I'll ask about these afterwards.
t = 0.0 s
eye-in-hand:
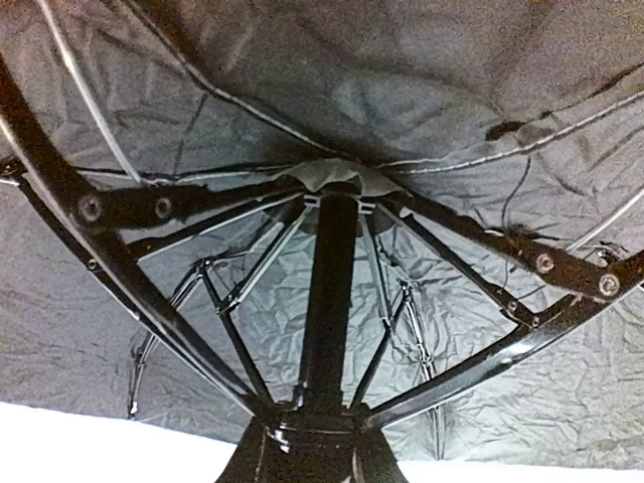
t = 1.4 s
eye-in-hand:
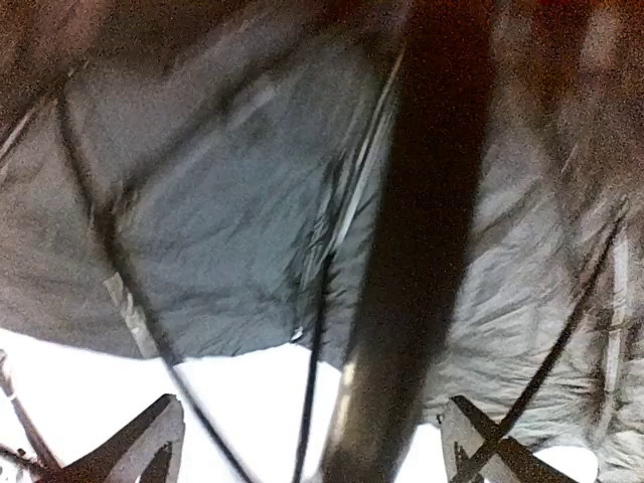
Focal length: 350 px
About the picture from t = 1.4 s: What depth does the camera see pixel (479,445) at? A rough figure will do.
3 inches

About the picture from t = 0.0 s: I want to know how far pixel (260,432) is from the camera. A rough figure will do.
3 inches

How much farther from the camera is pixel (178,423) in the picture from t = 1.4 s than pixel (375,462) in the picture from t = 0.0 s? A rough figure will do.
1 inch

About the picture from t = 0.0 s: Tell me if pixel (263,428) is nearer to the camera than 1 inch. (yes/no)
no

